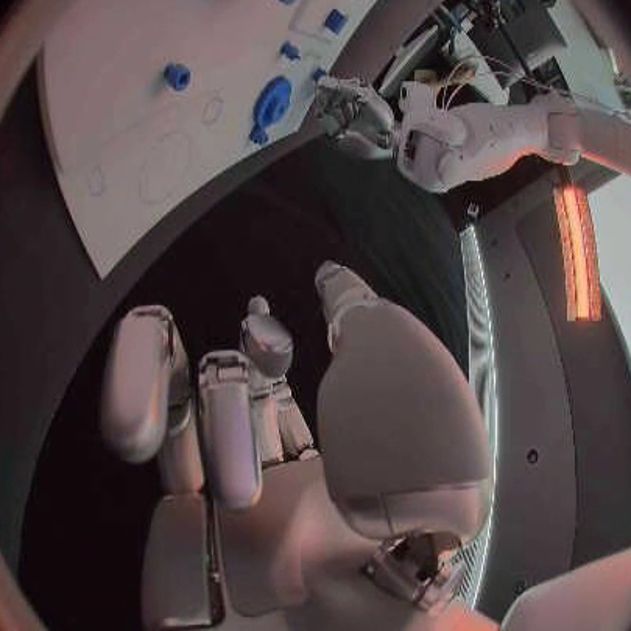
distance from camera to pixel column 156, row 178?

From the lens, pixel column 156, row 178 is about 151 millimetres away.

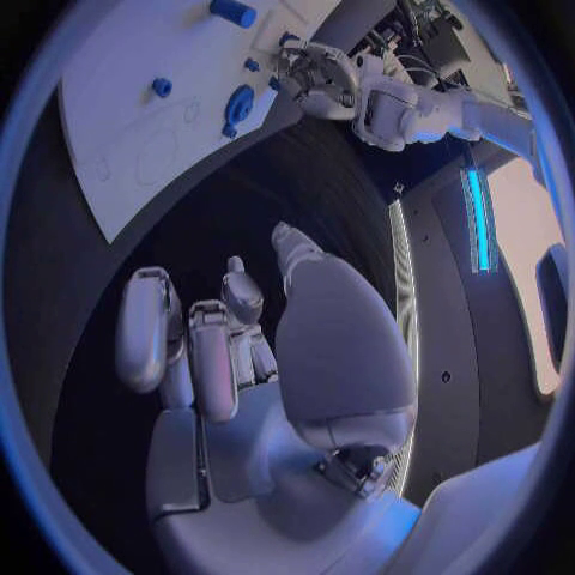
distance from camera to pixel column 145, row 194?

From the lens, pixel column 145, row 194 is about 159 millimetres away.

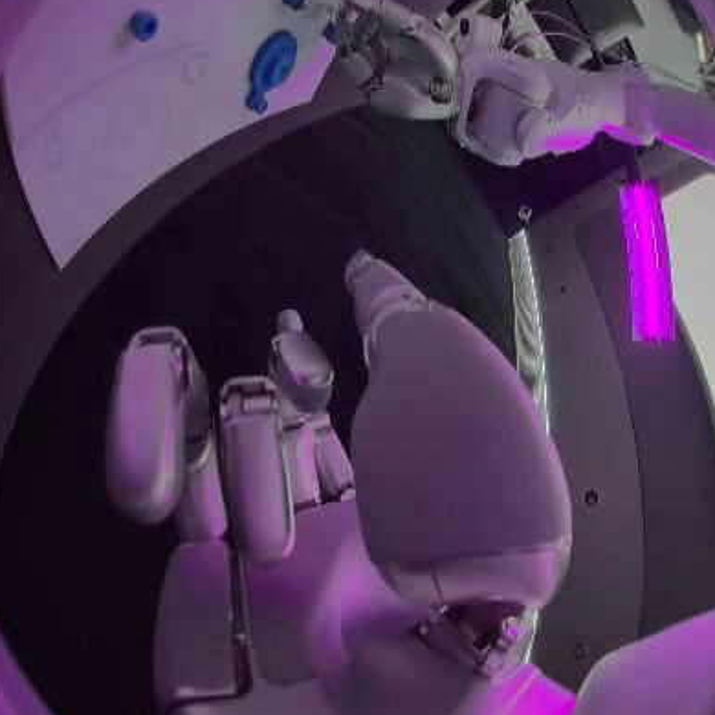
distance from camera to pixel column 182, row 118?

From the lens, pixel column 182, row 118 is about 148 millimetres away.

